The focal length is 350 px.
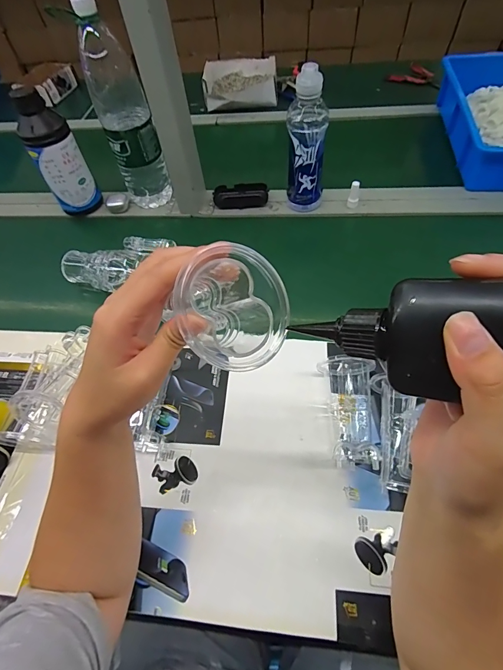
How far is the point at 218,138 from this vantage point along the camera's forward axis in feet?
3.293

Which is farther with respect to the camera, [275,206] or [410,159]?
[410,159]

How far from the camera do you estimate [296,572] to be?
0.368 meters

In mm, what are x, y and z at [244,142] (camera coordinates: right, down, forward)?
(-19, -554, 1017)

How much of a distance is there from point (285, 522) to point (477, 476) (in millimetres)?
295

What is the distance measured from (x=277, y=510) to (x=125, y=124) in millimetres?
680

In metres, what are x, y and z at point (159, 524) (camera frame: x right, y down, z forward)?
(-0.105, 0.217, 0.404)

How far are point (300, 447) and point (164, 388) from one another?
196mm

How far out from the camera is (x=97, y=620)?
290 mm

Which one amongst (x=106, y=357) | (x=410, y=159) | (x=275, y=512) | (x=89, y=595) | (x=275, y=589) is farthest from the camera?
(x=410, y=159)

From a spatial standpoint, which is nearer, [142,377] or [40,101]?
[142,377]

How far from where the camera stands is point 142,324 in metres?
0.214

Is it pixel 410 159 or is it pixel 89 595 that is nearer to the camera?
pixel 89 595

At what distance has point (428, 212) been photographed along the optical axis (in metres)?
0.684

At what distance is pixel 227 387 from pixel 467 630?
1.098ft

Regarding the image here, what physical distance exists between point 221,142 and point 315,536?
100.6 centimetres

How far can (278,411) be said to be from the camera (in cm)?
46.7

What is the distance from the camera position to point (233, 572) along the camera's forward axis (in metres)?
0.372

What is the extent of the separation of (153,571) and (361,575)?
0.219 metres

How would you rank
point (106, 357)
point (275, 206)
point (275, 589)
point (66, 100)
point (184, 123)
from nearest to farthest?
point (106, 357)
point (275, 589)
point (184, 123)
point (275, 206)
point (66, 100)

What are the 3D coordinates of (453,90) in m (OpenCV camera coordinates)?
(0.446, -0.539, 0.780)

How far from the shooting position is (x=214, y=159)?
104.5 centimetres

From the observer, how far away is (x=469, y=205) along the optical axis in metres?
0.670
